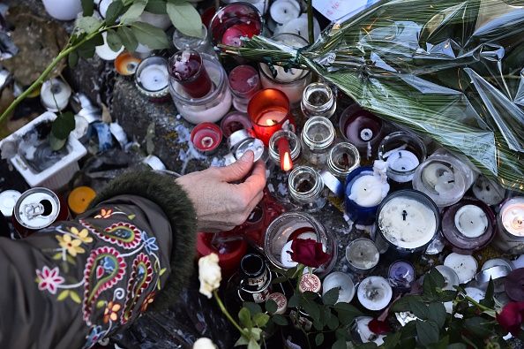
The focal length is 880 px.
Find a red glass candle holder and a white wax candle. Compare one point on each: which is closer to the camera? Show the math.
Red glass candle holder: at (269, 113), depth: about 107.3 cm
White wax candle: at (407, 223), depth: about 95.8 cm
Comparison: 95.8 < 107.3
Closer: white wax candle
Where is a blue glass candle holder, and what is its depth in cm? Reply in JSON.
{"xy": [352, 205], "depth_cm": 100.0}
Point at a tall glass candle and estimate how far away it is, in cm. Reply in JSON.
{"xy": [287, 75], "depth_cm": 106.2}
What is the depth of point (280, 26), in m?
1.119
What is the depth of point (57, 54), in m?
1.300
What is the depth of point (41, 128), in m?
1.210
